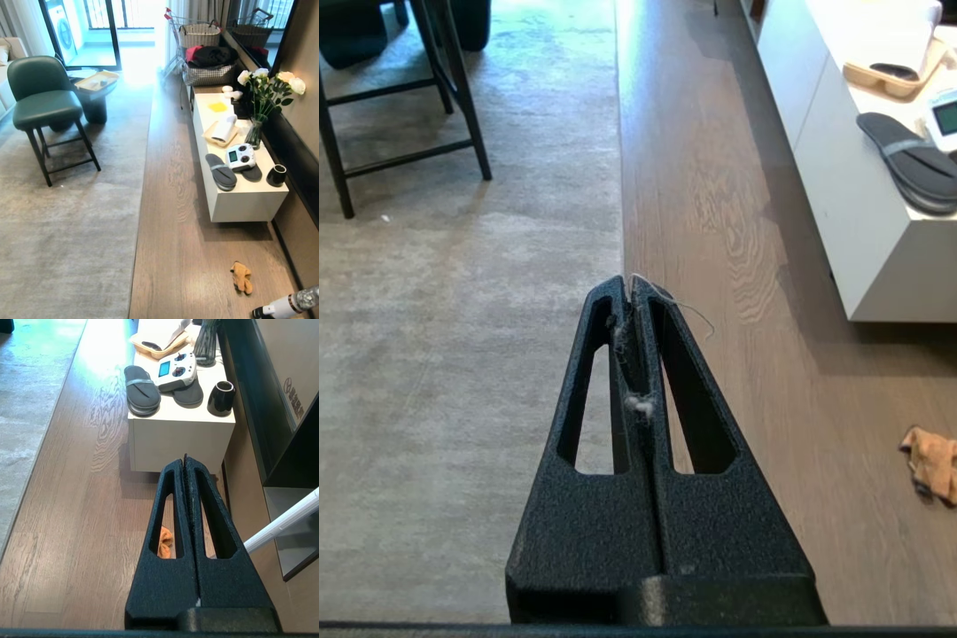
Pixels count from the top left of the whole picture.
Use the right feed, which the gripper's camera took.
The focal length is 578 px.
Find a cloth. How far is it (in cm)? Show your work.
Location: (936, 464)
Edges: (926, 495), (946, 437)
Size in pixels = √((946 - 926)² + (495 - 437)²) = 61 px
True size ≈ 12.0 cm
Distance from the camera = focal length · true size / size in pixels = 578 · 12.0 / 61 = 113.7 cm
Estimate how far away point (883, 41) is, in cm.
122.7
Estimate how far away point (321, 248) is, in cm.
150.2
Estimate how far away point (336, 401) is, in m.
1.24
